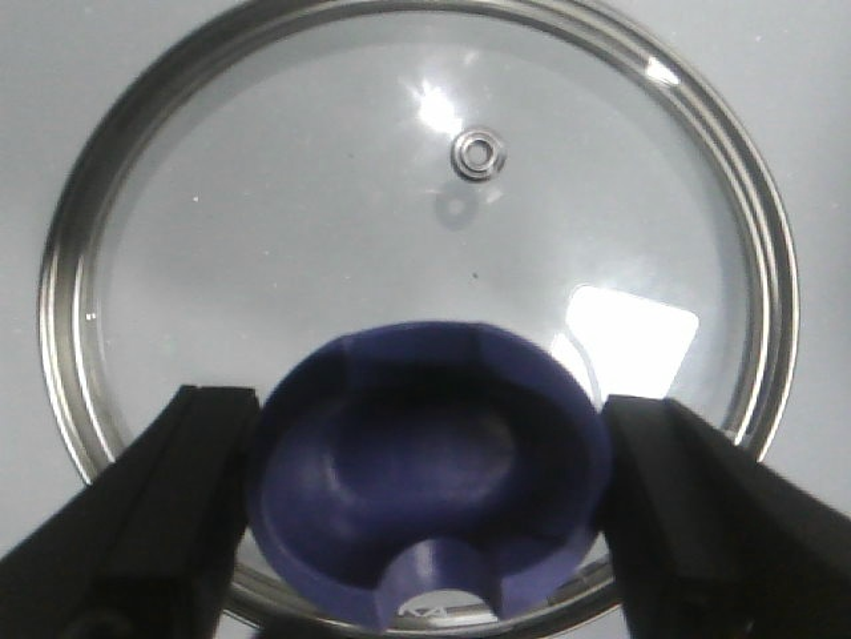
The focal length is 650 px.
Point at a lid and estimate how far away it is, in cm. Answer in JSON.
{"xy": [323, 172], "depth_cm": 15.0}
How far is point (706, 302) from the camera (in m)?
0.163
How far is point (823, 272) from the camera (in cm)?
16.2
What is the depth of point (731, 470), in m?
0.085
